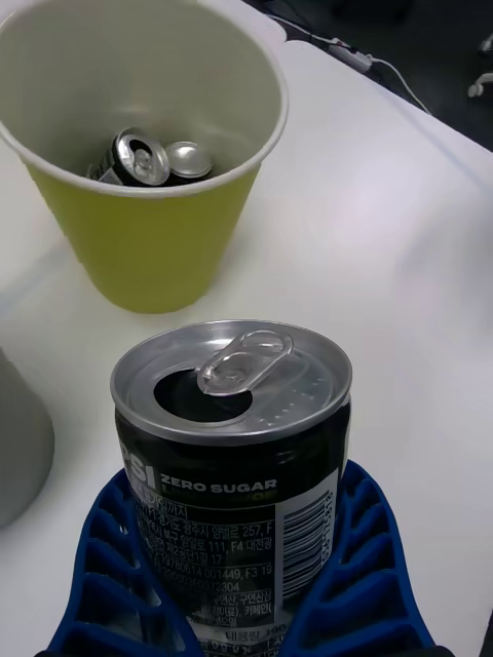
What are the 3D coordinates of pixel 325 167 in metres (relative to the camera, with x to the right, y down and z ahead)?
(0.117, -0.238, 0.587)

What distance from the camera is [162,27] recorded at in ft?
1.094

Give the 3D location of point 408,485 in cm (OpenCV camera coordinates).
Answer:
(17.7, 16.7, 43.5)

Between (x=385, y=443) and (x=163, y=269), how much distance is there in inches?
12.00

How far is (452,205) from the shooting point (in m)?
0.603

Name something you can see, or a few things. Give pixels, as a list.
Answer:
- can (233, 453)

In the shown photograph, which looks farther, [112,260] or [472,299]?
[472,299]

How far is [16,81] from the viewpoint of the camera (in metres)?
0.292

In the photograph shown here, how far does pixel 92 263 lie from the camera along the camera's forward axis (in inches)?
14.05

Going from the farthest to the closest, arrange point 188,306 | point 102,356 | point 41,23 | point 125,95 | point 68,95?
point 188,306, point 102,356, point 125,95, point 68,95, point 41,23

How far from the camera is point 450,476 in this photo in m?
0.447

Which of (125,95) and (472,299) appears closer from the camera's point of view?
(125,95)

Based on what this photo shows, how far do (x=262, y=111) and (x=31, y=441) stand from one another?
31.4cm

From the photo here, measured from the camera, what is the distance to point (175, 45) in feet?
1.130

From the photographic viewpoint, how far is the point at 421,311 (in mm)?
522

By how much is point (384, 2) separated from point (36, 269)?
9.227ft

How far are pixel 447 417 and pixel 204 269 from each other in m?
0.330

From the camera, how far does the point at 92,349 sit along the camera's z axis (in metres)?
0.430
